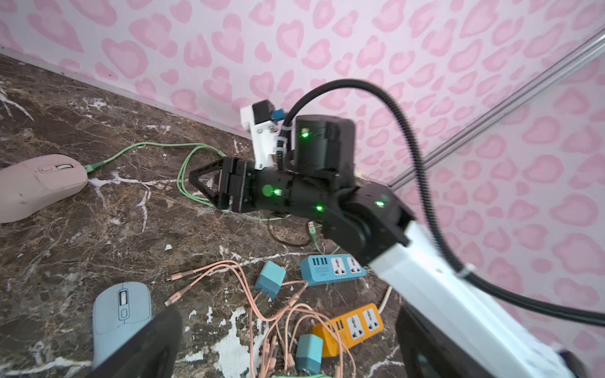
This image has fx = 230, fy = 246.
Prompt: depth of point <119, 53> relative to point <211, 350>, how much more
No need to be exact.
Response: Relative to the camera, point <119, 53> is deeper than point <211, 350> by 0.10 metres.

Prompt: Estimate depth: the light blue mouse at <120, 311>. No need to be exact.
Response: The camera depth at the light blue mouse at <120, 311> is 0.25 metres.

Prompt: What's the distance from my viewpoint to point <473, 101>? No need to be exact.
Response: The image puts point <473, 101> at a depth of 0.67 metres.

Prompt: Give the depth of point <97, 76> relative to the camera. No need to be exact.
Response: Seen from the camera, point <97, 76> lies at a depth of 0.43 metres.

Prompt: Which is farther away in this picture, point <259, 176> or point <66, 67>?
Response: Comparing how far point <259, 176> and point <66, 67> are from the camera, the farther is point <66, 67>.

